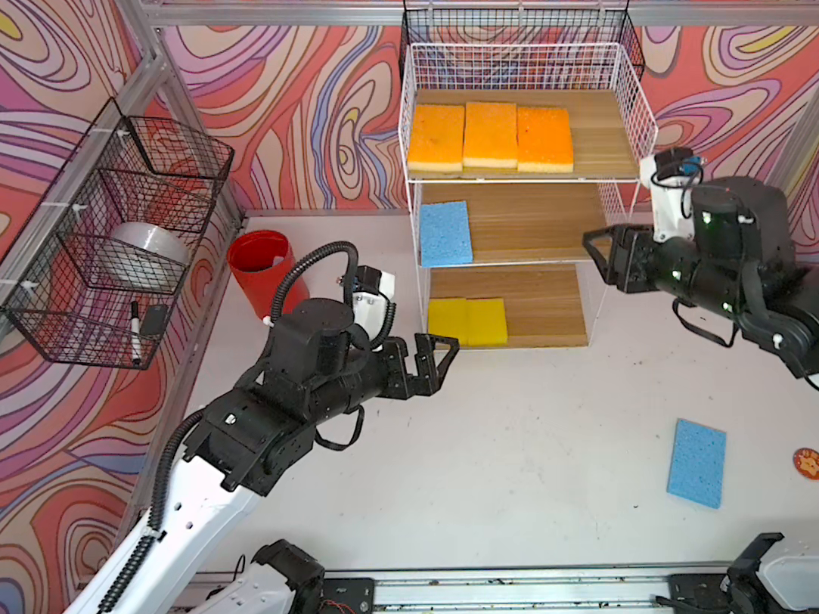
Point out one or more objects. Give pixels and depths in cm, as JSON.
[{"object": "orange flat sponge", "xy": [435, 142], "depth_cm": 70.7}]
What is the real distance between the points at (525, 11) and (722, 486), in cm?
81.4
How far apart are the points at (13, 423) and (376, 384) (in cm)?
46.4
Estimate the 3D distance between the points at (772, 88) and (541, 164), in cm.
65.6
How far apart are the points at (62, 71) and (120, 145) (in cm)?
11.5
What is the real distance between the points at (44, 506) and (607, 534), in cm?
75.4
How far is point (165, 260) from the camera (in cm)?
72.2
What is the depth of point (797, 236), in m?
1.18
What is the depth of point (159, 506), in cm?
42.7
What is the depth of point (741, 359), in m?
1.01
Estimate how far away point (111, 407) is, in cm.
82.9
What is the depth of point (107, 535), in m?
0.82
